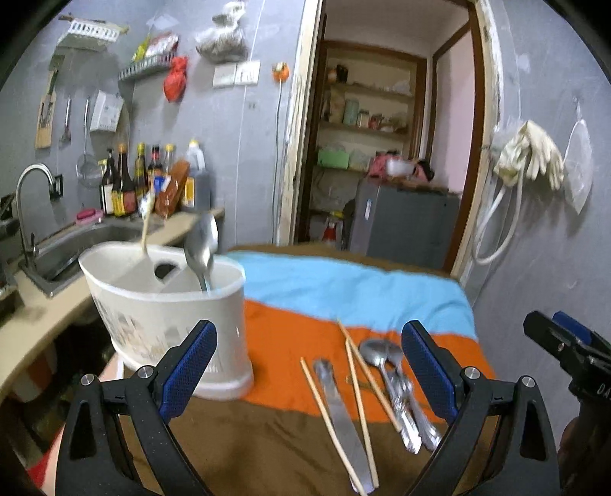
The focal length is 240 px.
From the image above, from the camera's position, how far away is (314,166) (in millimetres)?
1882

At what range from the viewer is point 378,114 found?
1.703 m

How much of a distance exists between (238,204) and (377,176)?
46.61 inches

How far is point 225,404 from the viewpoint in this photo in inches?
7.31

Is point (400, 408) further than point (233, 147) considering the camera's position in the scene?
No

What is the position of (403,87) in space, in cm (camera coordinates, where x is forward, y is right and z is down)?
(149.8, 83.1, -146.6)

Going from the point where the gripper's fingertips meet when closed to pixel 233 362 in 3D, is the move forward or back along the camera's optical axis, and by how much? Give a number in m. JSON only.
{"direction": "forward", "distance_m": 0.050}

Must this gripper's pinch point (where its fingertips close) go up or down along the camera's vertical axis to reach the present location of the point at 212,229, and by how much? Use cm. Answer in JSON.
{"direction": "up", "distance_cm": 6.0}

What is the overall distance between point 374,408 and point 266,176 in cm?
72.4

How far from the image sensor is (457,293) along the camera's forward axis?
0.387 m

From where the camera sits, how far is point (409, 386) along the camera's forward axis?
213mm

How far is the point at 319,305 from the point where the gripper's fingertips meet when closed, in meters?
0.221

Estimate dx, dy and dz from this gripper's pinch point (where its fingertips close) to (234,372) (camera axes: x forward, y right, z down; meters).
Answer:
(0.056, -0.065, 0.069)

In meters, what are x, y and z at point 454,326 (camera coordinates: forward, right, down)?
(0.328, 0.250, 0.116)

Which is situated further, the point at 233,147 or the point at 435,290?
the point at 233,147

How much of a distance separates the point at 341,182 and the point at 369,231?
3.022 feet

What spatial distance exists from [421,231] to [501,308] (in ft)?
1.972

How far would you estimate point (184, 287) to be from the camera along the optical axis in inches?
7.45

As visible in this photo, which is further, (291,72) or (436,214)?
(436,214)

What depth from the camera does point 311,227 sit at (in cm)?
209.2

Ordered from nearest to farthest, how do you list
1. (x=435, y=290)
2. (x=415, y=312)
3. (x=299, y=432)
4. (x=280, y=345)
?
1. (x=299, y=432)
2. (x=280, y=345)
3. (x=415, y=312)
4. (x=435, y=290)

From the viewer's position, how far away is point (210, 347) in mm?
96

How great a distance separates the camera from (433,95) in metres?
1.339

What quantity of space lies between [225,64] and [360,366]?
934mm

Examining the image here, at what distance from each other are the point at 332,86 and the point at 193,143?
1.555 meters

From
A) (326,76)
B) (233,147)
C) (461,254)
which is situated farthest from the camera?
(326,76)

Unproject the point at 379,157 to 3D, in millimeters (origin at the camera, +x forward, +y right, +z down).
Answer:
(1632, 562, -777)
